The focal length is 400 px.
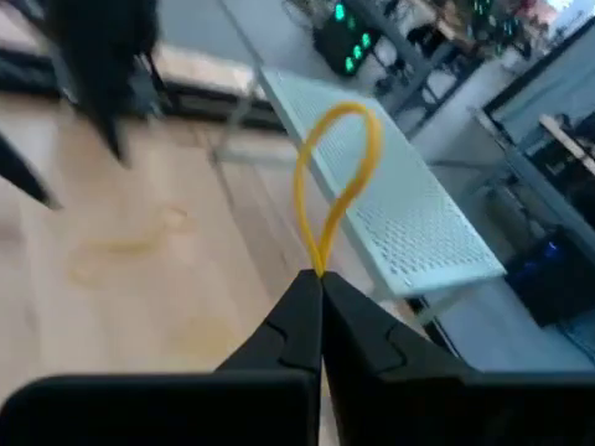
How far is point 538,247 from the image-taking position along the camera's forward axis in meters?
2.76

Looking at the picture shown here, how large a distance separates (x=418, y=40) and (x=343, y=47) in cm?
62.1

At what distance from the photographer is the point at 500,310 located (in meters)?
2.53

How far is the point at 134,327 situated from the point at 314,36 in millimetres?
3922

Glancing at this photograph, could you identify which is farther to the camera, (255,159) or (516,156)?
(516,156)

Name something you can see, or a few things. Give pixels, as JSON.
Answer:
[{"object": "yellow rubber band", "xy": [339, 167]}]

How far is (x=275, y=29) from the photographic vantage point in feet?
11.51

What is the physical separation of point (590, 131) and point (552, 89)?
1.25m

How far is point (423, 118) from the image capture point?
3.88m

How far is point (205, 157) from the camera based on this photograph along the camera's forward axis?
0.57m

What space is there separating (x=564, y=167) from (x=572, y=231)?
17.78 inches

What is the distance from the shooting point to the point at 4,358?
29.8 centimetres

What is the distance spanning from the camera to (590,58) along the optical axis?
12.280 feet

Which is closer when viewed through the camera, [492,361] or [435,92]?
[492,361]

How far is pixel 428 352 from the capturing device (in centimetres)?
6.5

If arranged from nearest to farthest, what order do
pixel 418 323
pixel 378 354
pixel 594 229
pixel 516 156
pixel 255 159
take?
pixel 378 354, pixel 418 323, pixel 255 159, pixel 594 229, pixel 516 156

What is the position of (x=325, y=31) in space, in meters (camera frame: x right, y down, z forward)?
(0.252, -1.758, 3.685)

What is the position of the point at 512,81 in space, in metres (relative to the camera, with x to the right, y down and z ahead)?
(2.204, -1.458, 4.175)
